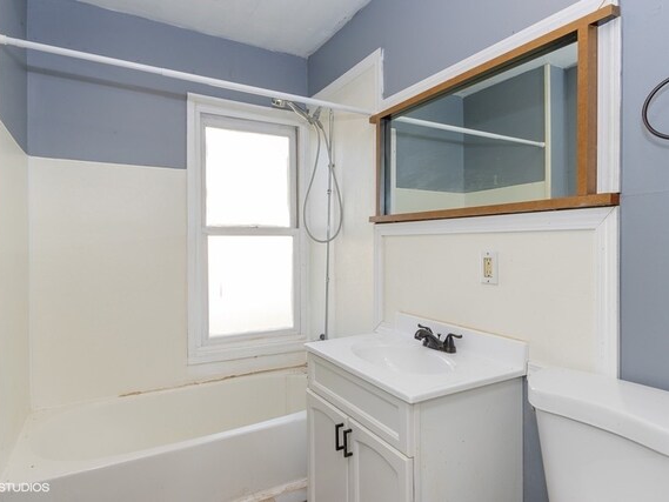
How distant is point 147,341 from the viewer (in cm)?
210

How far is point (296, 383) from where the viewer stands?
240 cm

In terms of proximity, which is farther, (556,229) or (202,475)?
(202,475)

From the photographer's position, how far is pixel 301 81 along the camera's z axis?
8.26 feet

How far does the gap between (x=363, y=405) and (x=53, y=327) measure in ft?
5.38

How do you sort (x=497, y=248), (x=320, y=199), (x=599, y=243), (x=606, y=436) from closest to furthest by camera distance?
(x=606, y=436) → (x=599, y=243) → (x=497, y=248) → (x=320, y=199)

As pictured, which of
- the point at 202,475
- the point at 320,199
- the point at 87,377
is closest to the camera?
the point at 202,475

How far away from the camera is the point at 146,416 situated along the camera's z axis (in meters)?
2.04

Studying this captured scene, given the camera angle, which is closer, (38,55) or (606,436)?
(606,436)

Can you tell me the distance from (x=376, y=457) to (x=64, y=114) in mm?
2116

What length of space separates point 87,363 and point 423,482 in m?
1.78

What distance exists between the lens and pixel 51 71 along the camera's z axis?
72.7 inches

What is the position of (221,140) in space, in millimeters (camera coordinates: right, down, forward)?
(-701, -685, 2337)

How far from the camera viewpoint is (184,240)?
7.16 feet

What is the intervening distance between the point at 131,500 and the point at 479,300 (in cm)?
152

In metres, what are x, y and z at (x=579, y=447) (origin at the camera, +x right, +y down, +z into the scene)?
(0.57, 0.46, 0.91)

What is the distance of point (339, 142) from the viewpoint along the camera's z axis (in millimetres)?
2222

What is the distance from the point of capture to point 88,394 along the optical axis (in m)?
1.95

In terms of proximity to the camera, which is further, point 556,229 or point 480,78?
point 480,78

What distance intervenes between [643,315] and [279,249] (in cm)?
195

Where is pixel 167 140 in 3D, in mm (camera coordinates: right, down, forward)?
(-945, -625, 2125)

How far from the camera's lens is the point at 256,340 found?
2446 mm

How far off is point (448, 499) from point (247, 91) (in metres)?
1.71
